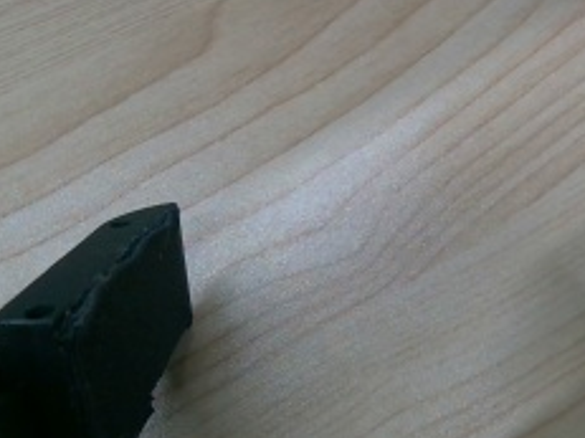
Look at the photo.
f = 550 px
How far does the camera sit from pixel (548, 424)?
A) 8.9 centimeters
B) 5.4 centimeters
A) 8.9 centimeters
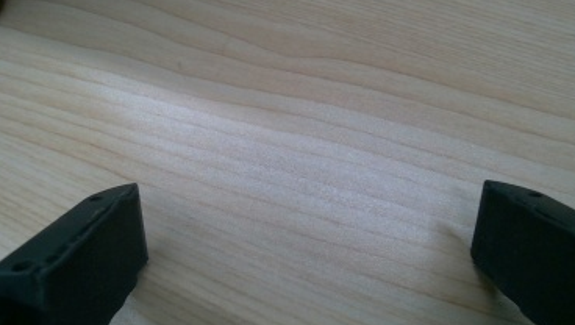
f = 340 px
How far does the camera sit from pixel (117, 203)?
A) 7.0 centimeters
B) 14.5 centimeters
A) 7.0 centimeters
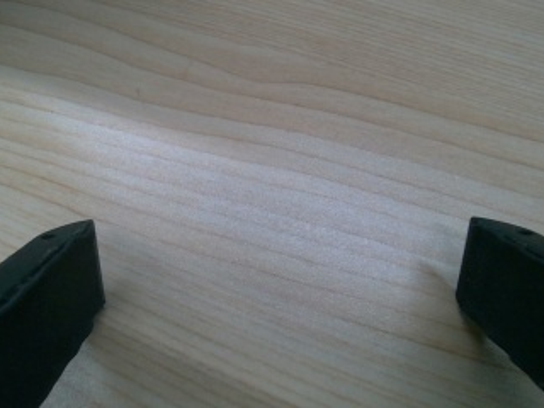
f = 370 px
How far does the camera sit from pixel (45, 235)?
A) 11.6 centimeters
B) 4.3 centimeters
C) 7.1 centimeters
C) 7.1 centimeters
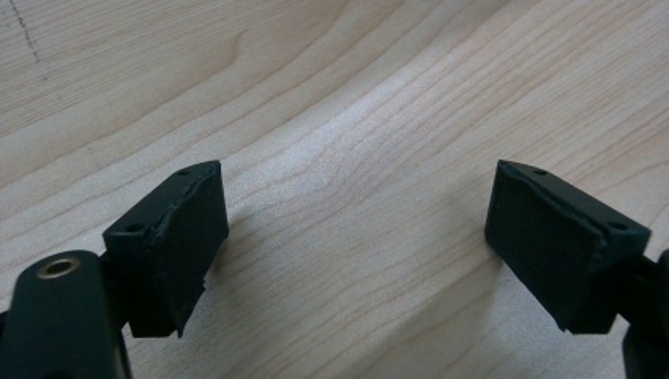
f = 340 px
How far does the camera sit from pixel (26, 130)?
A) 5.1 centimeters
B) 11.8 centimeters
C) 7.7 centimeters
B) 11.8 centimeters
